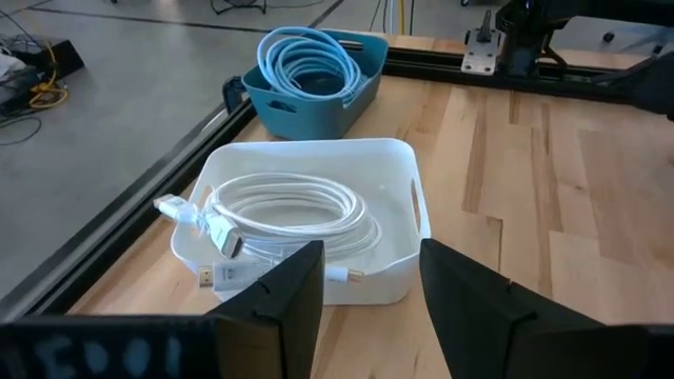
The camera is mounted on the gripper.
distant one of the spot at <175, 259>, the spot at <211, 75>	The spot at <211, 75>.
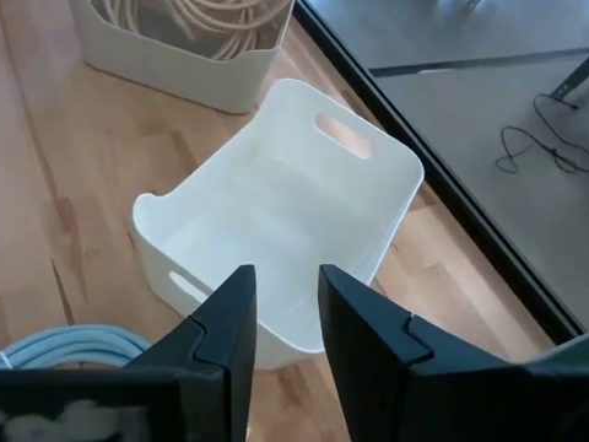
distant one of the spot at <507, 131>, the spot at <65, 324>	The spot at <507, 131>.
